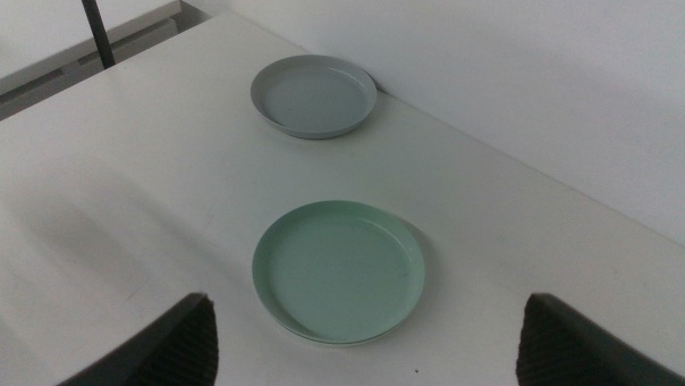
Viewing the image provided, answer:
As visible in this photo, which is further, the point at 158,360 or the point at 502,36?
the point at 502,36

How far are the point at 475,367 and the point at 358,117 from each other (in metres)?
0.376

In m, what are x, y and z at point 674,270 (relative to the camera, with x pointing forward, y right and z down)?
(0.578, 0.371, 0.087)

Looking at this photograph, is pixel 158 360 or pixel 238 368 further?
pixel 238 368

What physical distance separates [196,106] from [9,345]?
38.3 cm

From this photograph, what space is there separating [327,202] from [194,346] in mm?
493

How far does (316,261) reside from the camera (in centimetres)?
55.8

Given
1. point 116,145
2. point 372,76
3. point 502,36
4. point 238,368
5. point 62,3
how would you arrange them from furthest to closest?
point 62,3 → point 372,76 → point 116,145 → point 502,36 → point 238,368

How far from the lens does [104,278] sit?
540mm

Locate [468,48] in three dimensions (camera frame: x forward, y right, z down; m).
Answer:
(0.641, 0.157, -0.180)

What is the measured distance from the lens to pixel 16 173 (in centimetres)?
63.6

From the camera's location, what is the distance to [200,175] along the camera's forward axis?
64.6 centimetres

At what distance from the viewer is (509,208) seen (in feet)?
2.073

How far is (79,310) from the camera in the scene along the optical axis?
0.514 m

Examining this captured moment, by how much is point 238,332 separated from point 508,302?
281mm

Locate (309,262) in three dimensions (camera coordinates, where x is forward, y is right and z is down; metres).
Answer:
(0.557, -0.036, 0.076)

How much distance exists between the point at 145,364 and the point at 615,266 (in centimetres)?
60.4

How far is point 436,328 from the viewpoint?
51.8 centimetres

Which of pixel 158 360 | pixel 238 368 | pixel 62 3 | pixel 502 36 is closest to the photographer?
pixel 158 360

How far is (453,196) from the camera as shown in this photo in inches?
25.24

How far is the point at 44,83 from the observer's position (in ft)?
2.743

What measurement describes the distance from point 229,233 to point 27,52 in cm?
51.2

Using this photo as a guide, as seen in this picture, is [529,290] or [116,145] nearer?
[529,290]
